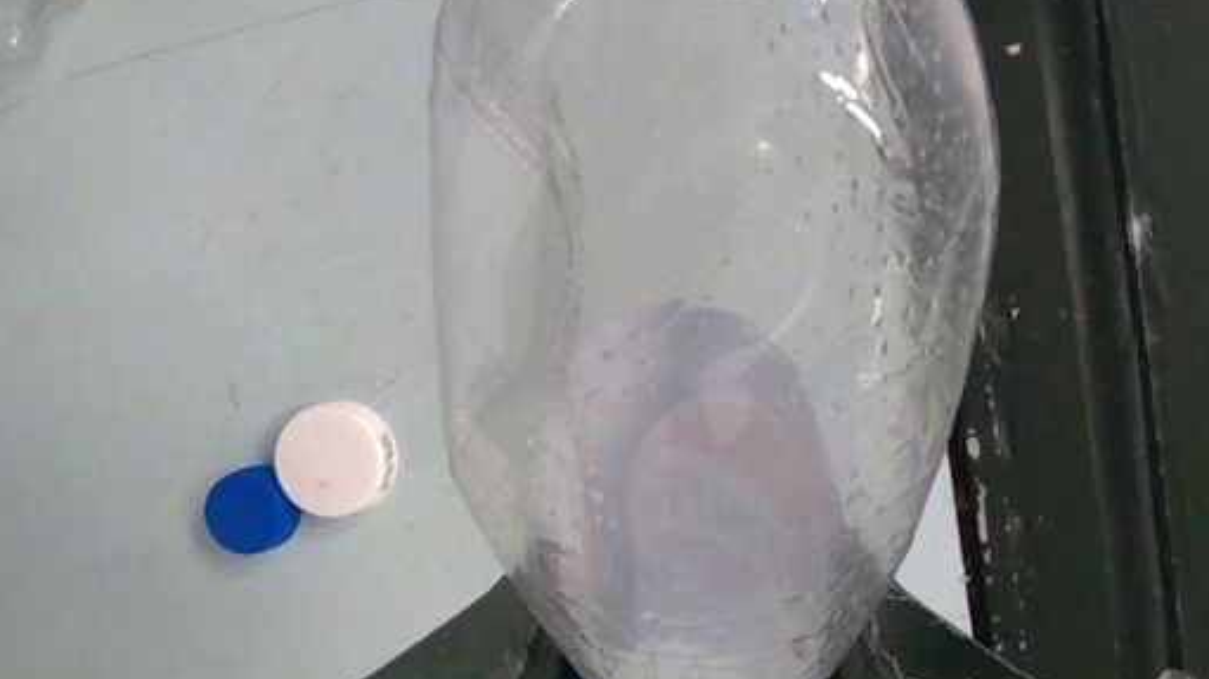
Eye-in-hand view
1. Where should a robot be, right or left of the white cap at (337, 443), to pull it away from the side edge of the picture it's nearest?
right
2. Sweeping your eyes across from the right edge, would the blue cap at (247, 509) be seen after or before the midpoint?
after
